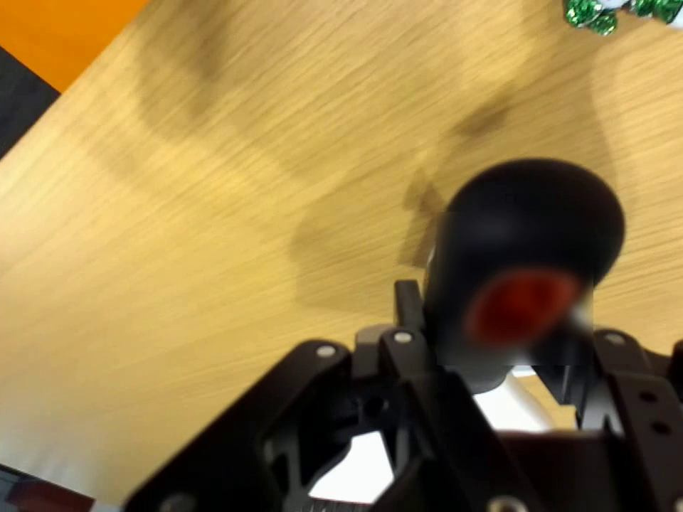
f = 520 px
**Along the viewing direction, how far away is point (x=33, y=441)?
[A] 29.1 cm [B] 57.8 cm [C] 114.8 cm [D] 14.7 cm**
[C]

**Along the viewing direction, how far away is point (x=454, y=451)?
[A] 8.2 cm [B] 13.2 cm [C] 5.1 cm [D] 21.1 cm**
[A]

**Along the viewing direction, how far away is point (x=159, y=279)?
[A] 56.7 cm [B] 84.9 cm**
[A]

